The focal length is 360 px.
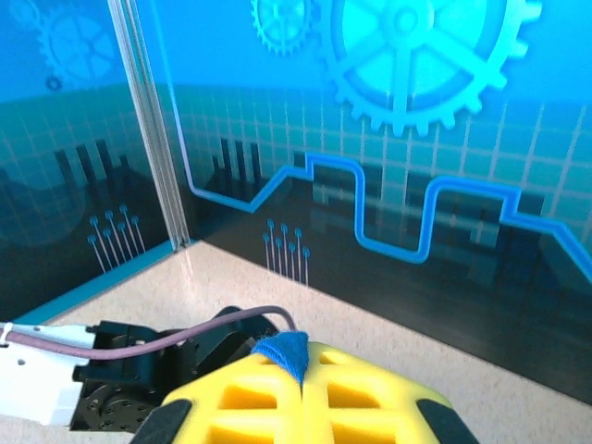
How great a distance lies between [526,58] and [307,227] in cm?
43.1

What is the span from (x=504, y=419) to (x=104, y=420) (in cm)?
49.5

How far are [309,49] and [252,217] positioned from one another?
0.37 meters

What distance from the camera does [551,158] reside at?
41.4 centimetres

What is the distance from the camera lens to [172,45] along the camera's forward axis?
73.6cm

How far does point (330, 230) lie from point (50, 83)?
0.61m

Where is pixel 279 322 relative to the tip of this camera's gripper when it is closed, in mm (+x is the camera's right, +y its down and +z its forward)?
(-34, 147, 587)

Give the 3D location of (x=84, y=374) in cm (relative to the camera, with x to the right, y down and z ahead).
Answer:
(-15.6, 10.9, 26.2)

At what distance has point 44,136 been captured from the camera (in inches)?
27.85

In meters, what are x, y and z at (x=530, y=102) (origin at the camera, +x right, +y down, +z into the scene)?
(0.264, -0.140, 0.405)

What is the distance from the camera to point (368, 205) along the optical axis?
0.60 meters

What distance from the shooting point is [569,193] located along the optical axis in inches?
16.39

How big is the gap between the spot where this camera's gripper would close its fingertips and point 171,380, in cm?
26.4

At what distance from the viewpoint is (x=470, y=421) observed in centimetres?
48.9

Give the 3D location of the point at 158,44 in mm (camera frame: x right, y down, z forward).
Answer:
(-294, -384, 761)

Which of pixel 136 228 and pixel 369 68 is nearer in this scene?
pixel 369 68

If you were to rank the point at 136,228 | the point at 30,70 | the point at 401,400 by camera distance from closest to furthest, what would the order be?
1. the point at 401,400
2. the point at 30,70
3. the point at 136,228

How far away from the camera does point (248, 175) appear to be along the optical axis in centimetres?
75.2

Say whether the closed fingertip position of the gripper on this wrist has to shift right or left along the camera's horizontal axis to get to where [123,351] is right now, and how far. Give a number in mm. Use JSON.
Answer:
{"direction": "left", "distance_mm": 134}

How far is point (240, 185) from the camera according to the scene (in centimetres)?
78.2

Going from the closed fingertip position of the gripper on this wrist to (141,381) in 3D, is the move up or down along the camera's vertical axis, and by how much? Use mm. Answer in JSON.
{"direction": "down", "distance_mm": 85}

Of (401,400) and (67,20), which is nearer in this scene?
(401,400)

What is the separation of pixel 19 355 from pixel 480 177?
51.2 cm

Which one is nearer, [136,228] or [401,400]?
[401,400]

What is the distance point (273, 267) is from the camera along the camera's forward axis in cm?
82.2

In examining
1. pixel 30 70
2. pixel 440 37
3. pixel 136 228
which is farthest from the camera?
pixel 136 228

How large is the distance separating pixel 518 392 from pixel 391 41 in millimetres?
527
